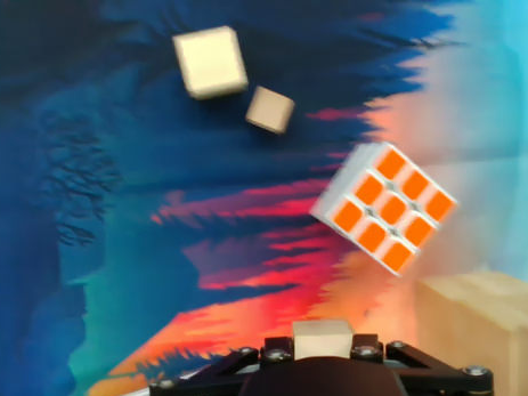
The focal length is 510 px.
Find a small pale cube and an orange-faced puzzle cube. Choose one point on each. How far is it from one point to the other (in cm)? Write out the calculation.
Small pale cube: at (208, 47), depth ≈ 28.4 cm
Orange-faced puzzle cube: at (382, 204), depth ≈ 28.5 cm
Offset in the image plane ≈ 13.0 cm
Depth offset = 28.5 - 28.4 = 0.1 cm
Straight-line distance = sqrt(offset in the image plane^2 + depth offset^2) = sqrt(13.0^2 + 0.1^2) = 13.0 cm
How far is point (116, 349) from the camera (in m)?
0.319
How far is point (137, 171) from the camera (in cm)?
31.2
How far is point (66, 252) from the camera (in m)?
0.308
